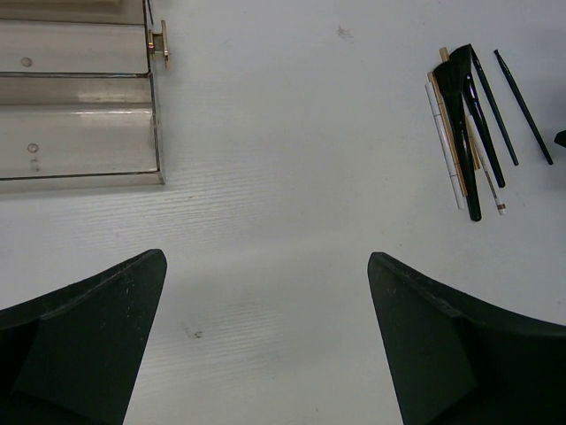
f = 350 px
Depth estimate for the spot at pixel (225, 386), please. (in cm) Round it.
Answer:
Estimated at 33 cm.
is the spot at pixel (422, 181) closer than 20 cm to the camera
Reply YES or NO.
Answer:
NO
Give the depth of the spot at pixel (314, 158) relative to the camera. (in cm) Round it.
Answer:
The spot at pixel (314, 158) sits about 36 cm away.
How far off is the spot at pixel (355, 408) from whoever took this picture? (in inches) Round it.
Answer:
It's about 14 in away.
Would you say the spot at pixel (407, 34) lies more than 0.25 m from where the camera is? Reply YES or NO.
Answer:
YES
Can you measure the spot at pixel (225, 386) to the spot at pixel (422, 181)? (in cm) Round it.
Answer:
I get 30 cm.
